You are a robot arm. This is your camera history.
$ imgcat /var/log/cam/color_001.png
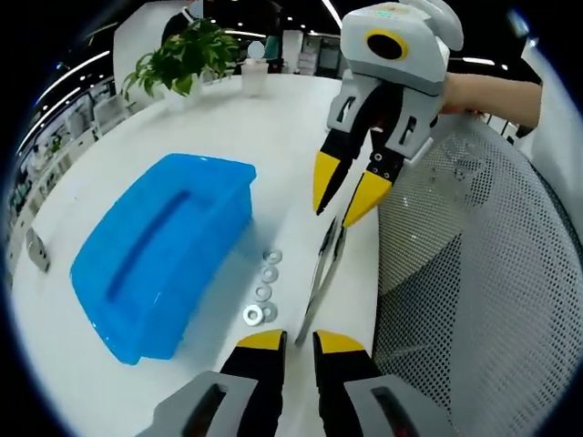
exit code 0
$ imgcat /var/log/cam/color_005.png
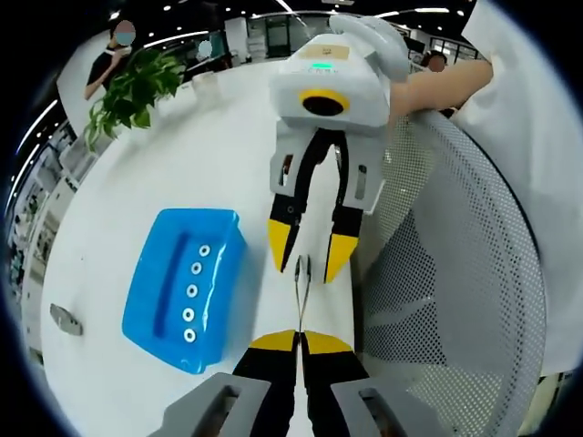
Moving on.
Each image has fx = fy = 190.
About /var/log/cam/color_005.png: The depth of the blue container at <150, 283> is eighteen centimetres.
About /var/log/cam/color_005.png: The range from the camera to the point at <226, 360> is sixteen centimetres.
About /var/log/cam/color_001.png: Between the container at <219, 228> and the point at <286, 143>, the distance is twenty-two centimetres.
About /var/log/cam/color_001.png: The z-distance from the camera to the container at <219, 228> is thirteen centimetres.
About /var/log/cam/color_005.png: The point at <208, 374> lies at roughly fifteen centimetres from the camera.
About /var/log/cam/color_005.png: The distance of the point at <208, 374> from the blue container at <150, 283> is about thirteen centimetres.
